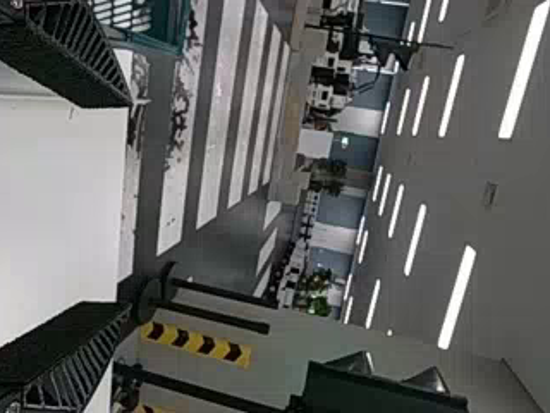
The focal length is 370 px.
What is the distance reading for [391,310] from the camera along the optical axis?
7081mm

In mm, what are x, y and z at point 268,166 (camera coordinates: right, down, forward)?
(-106, -688, 6349)

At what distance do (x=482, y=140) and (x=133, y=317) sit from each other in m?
4.12

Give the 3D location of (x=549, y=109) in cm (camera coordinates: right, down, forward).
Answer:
(222.8, -79.2, 306.2)

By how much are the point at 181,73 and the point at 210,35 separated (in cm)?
54.6

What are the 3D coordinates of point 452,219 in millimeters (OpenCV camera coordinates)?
(2264, 164, 4798)

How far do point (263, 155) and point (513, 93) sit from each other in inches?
127.85

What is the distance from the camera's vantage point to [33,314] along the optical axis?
501 millimetres

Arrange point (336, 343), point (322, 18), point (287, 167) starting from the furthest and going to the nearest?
1. point (287, 167)
2. point (322, 18)
3. point (336, 343)

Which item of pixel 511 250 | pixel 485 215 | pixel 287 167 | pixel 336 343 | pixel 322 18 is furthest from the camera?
pixel 287 167

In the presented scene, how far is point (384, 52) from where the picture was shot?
6011mm

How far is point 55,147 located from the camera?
485 mm

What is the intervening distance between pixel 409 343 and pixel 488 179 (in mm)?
2033

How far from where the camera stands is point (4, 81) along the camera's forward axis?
382mm

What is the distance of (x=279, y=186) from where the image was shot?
22.796 ft

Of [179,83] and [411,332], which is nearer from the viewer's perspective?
[179,83]

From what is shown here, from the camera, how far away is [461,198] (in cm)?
467.4

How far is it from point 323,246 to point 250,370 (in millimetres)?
9126

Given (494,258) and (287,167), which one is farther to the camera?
(287,167)

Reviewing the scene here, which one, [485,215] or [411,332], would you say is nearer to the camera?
[485,215]

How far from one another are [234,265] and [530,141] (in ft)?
12.03

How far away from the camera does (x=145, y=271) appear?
8.241ft

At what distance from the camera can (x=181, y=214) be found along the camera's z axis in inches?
116.10
